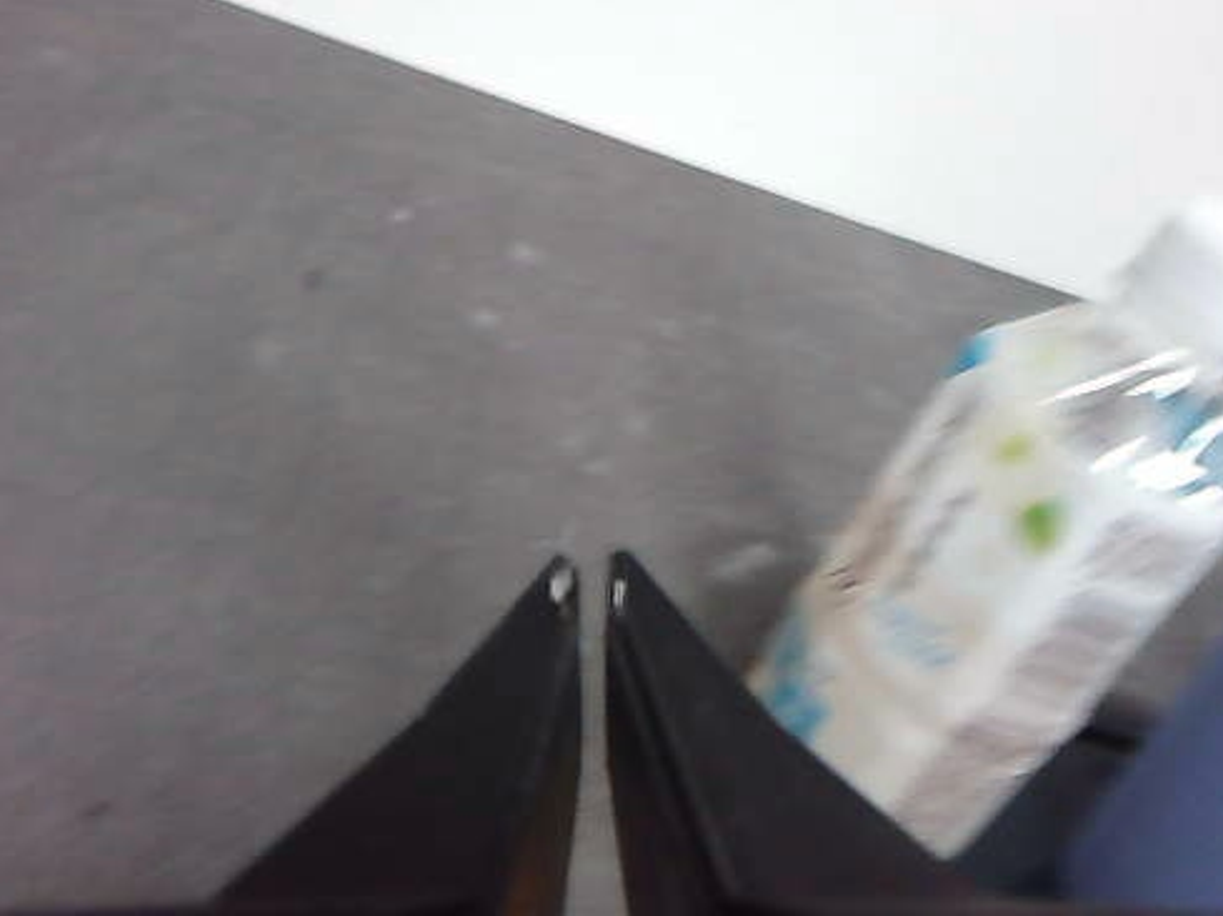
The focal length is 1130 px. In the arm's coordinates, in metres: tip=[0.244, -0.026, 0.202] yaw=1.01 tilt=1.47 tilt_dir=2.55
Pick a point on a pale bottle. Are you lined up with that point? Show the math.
Pale bottle: pixel (1039, 526)
Spot straight below the gripper: below the image
Offset right in the image ≈ 0.101 m
Offset up in the image ≈ 0.087 m
Image right, in the arm's axes = (cos(yaw), sin(yaw)) = (cos(1.01), sin(1.01)) = (0.532, 0.847)
Image up, in the arm's axes = (-sin(yaw), cos(yaw)) = (-0.847, 0.532)
Move = offset right * image right + offset up * image up = 0.101 * (0.532, 0.847) + 0.087 * (-0.847, 0.532) = (-0.020, 0.132) m
Goal = tip + move = (0.244, -0.026) + (-0.020, 0.132) = (0.224, 0.106) m
Length of the move = sqrt((-0.020)^2 + 0.132^2) = 0.134 m
Lined up (within 0.02 m)? 0.134 >= 0.02, so no
